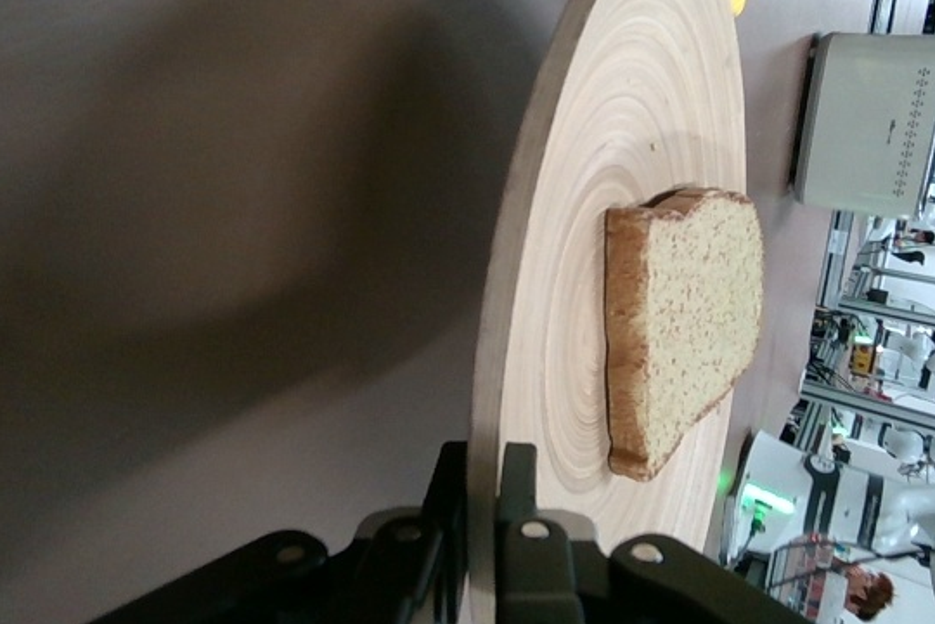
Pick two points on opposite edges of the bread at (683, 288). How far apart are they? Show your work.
Physical size ~ 10.3 cm
Opposite edges: (683, 188), (683, 437)
Size in pixels = 437 - 188 = 249 px
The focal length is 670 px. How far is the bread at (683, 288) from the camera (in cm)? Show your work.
Depth = focal length * physical size / size in pixels = 670 * 10.3 / 249 = 27.7 cm
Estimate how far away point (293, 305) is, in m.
0.21
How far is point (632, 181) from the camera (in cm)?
25.1
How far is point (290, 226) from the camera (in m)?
0.21
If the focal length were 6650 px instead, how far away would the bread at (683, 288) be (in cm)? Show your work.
Depth = focal length * physical size / size in pixels = 6650 * 10.3 / 249 = 275.1 cm
